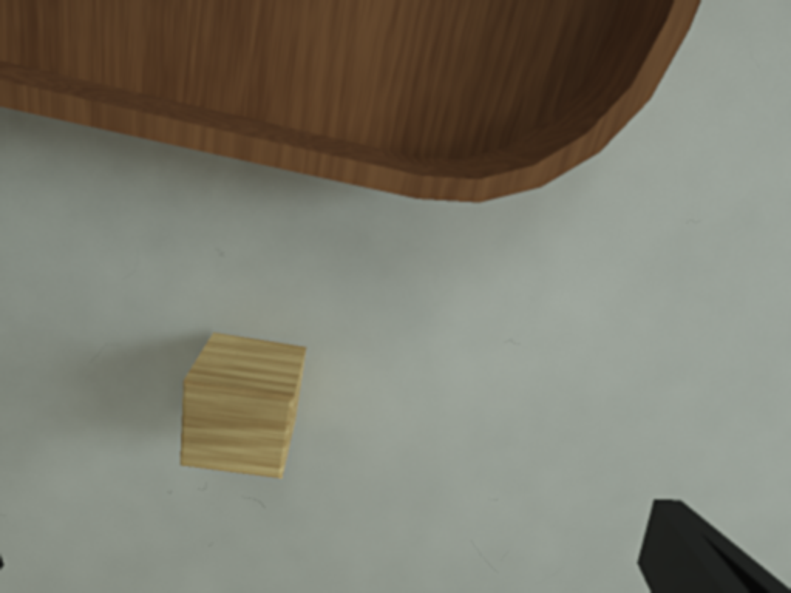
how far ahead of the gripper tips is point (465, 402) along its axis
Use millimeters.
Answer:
78 mm
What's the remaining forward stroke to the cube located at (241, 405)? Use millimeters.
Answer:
50 mm
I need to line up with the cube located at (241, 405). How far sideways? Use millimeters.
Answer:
left 26 mm
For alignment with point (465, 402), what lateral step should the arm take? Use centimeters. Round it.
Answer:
right 3 cm
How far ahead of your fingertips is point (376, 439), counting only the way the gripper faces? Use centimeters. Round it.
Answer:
8 cm
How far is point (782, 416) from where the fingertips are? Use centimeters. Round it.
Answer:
16 cm
